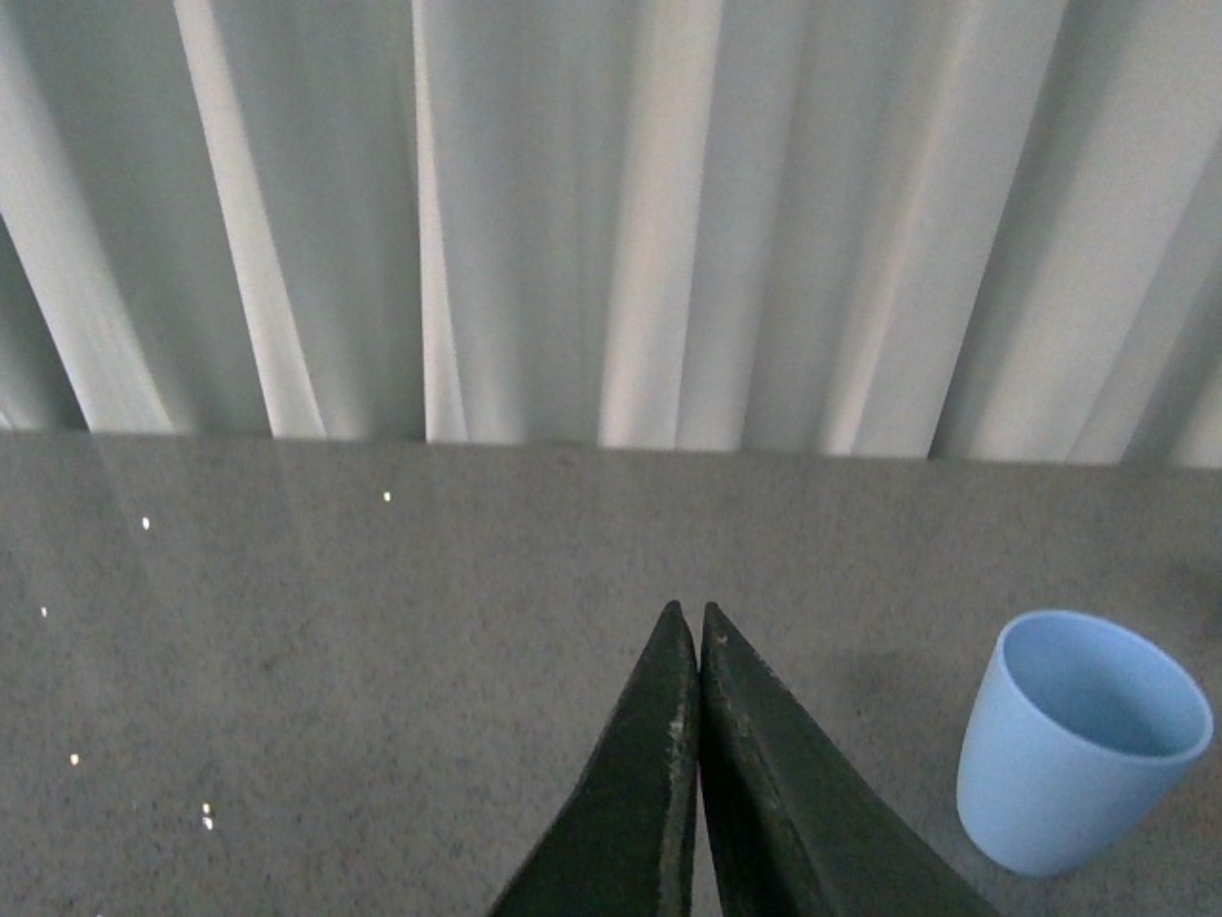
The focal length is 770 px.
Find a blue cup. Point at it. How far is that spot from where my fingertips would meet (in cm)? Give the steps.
Where the fingertips would meet: pixel (677, 630), depth ~ 10.2 cm
Blue cup: pixel (1041, 768), depth ~ 29.4 cm
Ahead = object depth - fingertip depth = 29.4 - 10.2 = 19.2 cm
Right of the fingertips ~ 15.9 cm
Down from the fingertips ~ 9.5 cm
Distance = sqrt(ahead**2 + right**2 + down**2) = sqrt(19.2**2 + 15.9**2 + 9.5**2) = 26.7 cm
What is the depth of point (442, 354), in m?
0.595
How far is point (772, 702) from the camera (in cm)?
7.8
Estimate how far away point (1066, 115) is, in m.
0.509
